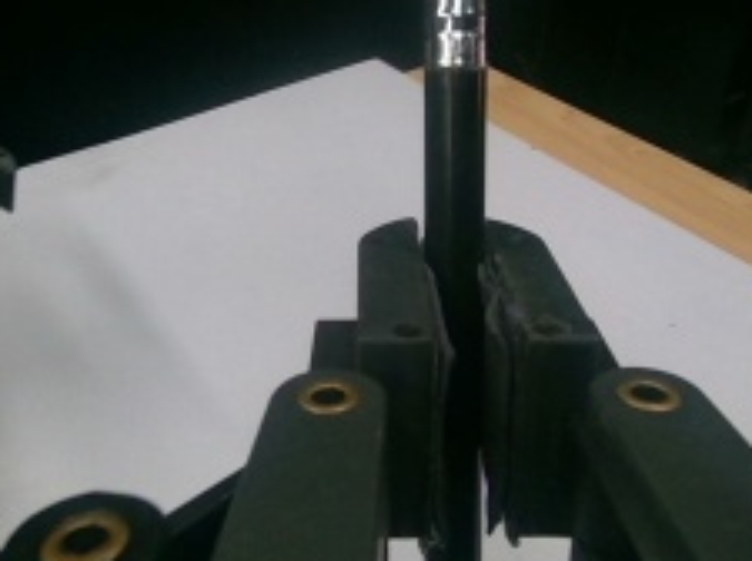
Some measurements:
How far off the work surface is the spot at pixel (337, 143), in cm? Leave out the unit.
0.0
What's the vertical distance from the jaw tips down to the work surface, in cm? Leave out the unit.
19.1
